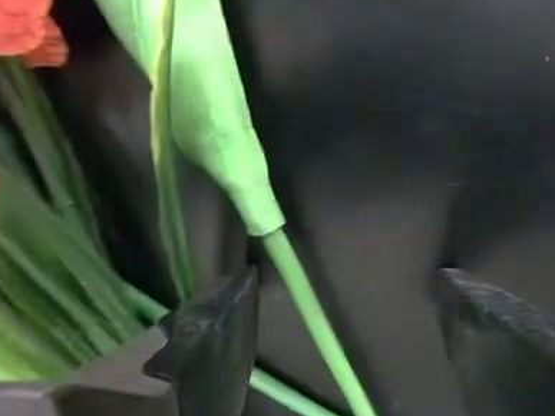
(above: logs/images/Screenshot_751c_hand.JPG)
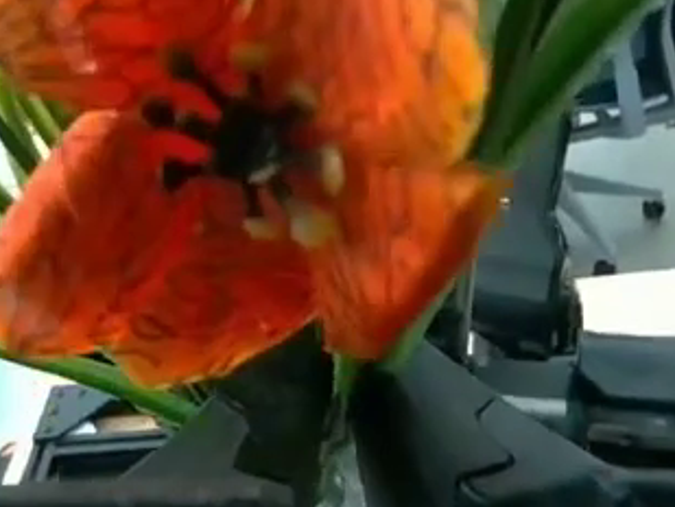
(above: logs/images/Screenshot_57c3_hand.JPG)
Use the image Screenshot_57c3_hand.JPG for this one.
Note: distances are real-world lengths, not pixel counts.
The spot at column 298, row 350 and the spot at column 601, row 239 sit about 225 cm from each other.
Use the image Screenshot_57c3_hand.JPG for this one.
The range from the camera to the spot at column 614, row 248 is 217 cm.
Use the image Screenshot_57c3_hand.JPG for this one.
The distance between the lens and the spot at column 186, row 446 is 6 cm.
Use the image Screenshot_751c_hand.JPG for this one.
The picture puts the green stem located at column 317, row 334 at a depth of 12 cm.
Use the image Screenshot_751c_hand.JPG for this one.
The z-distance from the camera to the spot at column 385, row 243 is 10 cm.
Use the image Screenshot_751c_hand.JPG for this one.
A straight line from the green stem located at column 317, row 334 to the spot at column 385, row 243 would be 3 cm long.
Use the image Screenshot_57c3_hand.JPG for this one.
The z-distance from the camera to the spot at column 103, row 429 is 54 cm.
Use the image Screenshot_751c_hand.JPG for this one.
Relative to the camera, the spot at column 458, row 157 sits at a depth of 9 cm.
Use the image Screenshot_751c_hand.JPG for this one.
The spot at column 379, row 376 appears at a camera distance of 12 cm.
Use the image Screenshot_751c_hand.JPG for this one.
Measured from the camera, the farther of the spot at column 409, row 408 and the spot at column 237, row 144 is the spot at column 409, row 408.
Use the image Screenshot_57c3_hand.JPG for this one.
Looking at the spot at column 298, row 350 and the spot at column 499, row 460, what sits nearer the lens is the spot at column 499, row 460.
